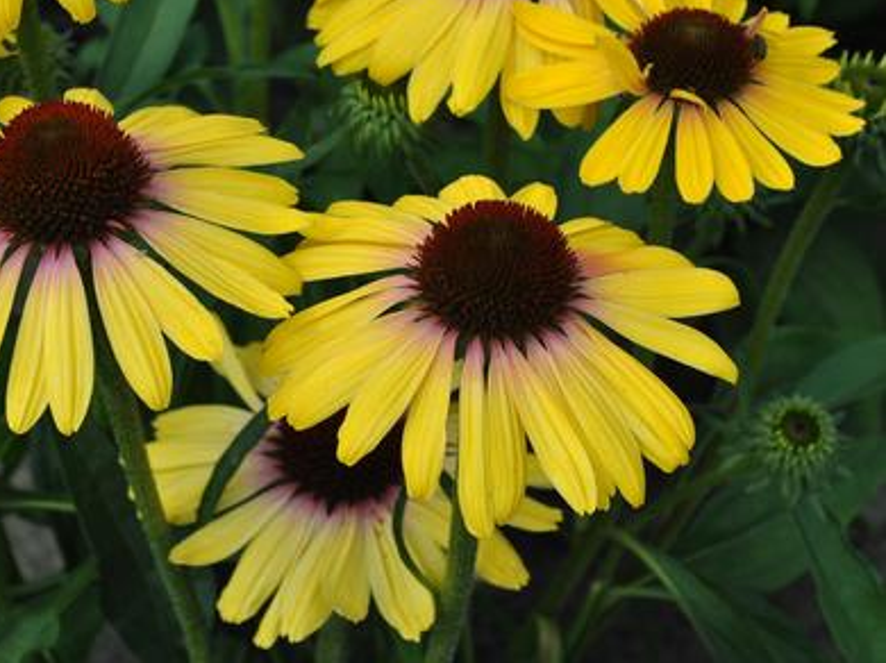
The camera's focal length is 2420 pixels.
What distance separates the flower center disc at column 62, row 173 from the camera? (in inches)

The depth of the flower center disc at column 62, row 173 is 17.3 in.

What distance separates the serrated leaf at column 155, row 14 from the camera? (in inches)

The depth of the serrated leaf at column 155, row 14 is 24.7 in.

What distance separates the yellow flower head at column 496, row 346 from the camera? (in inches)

The depth of the yellow flower head at column 496, row 346 is 17.3 in.

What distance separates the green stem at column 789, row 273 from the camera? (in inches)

The depth of the green stem at column 789, row 273 is 21.2 in.

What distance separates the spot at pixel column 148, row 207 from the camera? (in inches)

The depth of the spot at pixel column 148, row 207 is 18.1 in.

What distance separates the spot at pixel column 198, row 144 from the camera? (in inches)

The depth of the spot at pixel column 198, row 144 is 18.6 in.

